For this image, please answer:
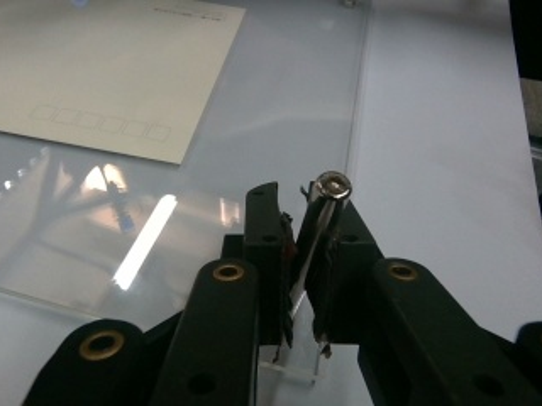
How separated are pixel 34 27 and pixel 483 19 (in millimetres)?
289

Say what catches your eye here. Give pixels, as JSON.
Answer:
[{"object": "clear acrylic sheet", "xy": [70, 220]}]

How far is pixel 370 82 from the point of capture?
201 mm

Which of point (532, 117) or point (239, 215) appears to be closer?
point (239, 215)

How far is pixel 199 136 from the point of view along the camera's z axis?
0.163 metres

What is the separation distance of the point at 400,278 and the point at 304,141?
0.105 m

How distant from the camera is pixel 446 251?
14.1 centimetres

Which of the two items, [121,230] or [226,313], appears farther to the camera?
[121,230]

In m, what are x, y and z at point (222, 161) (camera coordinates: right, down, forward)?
(-0.021, -0.018, 0.155)

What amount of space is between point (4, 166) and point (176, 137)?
6.9 cm

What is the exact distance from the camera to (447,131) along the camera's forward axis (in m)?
0.183

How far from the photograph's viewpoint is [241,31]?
0.716 feet

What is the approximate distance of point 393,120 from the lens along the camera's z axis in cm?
18.4

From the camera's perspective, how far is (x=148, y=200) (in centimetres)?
13.9

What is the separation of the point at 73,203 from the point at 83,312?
0.143 ft

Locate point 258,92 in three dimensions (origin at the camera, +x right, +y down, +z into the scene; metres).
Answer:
(-0.007, -0.056, 0.185)

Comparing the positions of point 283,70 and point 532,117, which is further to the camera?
point 532,117

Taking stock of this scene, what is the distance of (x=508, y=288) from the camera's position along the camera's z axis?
0.441 feet
